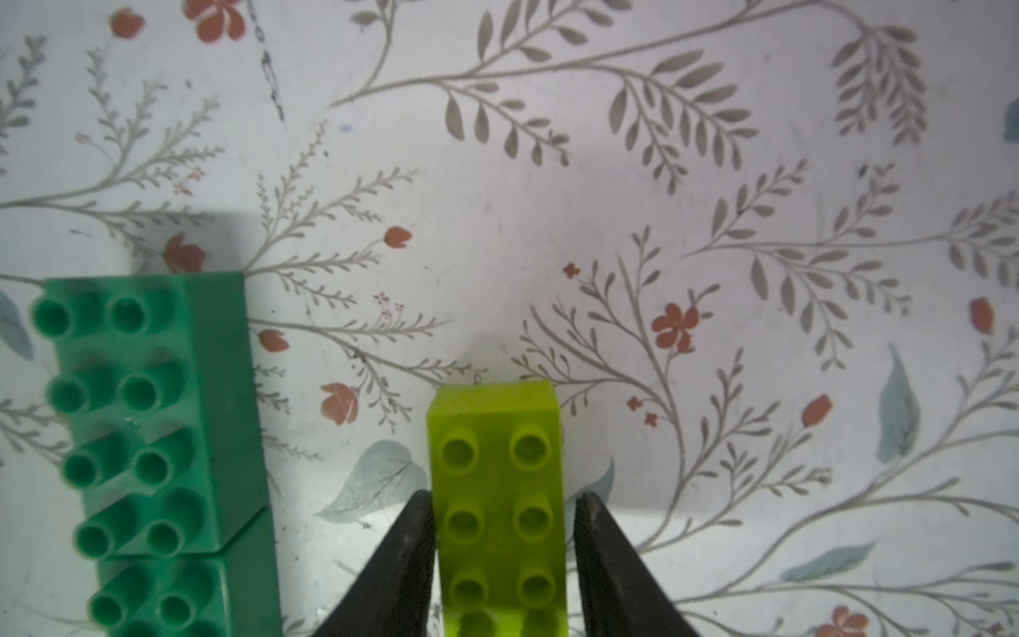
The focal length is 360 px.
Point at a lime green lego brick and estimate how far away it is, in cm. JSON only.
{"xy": [493, 425], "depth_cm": 8.2}
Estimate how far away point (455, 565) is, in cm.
8.4
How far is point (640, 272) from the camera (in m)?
0.098
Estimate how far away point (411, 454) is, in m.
0.104
